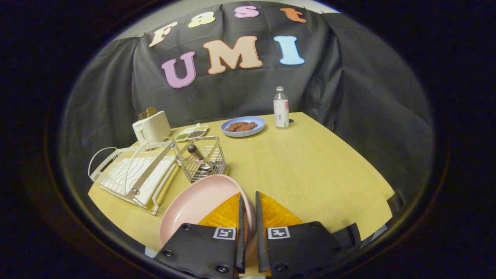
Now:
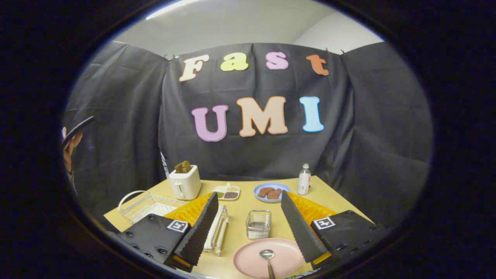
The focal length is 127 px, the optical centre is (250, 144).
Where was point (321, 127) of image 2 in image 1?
[301, 61]
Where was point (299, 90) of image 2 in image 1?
[272, 30]
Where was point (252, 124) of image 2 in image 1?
[221, 61]
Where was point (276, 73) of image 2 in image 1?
[246, 20]
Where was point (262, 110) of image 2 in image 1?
[231, 48]
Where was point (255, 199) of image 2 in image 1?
[222, 135]
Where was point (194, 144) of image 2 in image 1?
[166, 94]
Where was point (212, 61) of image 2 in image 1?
[180, 24]
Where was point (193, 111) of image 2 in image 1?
[162, 65]
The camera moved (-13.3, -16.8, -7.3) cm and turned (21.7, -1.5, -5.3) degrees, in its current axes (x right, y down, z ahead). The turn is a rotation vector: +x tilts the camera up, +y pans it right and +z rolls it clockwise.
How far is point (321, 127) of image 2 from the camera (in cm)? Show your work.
Match in image 1: (301, 61)
Lens distortion: too large to triangulate
Estimated depth ≈ 80.3 cm
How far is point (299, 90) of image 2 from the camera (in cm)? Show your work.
Match in image 1: (272, 30)
Lens distortion: too large to triangulate
Estimated depth ≈ 81.0 cm
